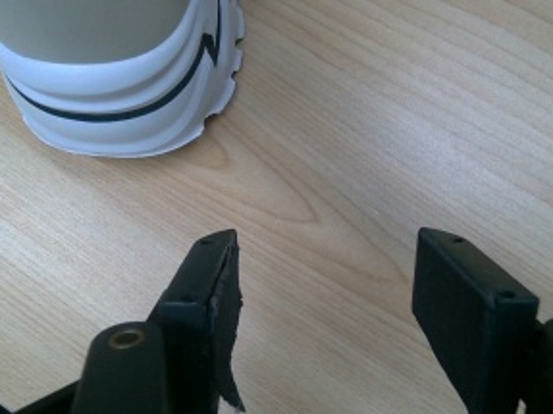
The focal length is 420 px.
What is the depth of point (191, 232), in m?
0.156
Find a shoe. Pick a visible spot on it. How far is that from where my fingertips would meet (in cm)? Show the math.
Where the fingertips would meet: at (325, 255), depth ≈ 11.2 cm
Shoe: at (118, 89), depth ≈ 12.0 cm
Ahead = object depth - fingertip depth = 12.0 - 11.2 = 0.8 cm
Right of the fingertips ≈ -5.9 cm
Down from the fingertips ≈ -4.7 cm
Distance = √(ahead² + right² + down²) = √(0.8² + (-5.9)² + (-4.7)²) = 7.6 cm
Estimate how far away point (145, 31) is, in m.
0.114
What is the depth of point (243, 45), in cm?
16.3
